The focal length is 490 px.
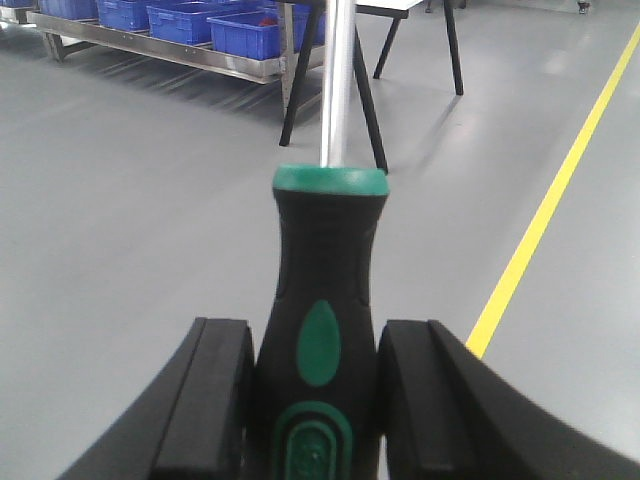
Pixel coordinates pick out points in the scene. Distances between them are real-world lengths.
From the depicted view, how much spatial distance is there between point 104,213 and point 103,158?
469mm

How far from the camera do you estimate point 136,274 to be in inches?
67.18

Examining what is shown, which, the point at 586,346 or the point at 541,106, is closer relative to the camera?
the point at 586,346

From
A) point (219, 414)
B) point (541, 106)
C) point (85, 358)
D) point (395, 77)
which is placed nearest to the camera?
point (219, 414)

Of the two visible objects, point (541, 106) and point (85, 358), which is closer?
point (85, 358)

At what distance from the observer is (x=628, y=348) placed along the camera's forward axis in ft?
4.683

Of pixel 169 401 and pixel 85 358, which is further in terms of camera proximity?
pixel 85 358

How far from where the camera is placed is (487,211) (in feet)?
6.437

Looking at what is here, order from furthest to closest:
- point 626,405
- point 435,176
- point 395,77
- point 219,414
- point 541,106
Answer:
point 395,77 → point 541,106 → point 435,176 → point 626,405 → point 219,414

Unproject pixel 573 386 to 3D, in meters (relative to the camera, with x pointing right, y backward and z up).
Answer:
(0.682, -1.333, -0.437)

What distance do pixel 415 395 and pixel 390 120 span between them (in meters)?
2.612

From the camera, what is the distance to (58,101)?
289.1cm

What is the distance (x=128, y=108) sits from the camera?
2.801 meters

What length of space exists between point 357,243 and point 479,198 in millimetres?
2038

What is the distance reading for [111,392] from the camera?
1.341m

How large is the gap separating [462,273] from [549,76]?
199.2 centimetres

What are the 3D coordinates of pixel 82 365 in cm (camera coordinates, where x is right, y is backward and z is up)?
(-66.8, -141.3, -40.4)

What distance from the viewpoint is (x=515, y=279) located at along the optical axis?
165.5cm

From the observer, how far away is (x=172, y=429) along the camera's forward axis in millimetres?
77

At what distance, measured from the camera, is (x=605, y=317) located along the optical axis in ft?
4.995

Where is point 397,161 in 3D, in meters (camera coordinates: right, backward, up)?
(0.364, -2.276, 0.285)

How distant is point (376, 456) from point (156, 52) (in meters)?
2.851

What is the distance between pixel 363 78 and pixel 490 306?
100.5 cm
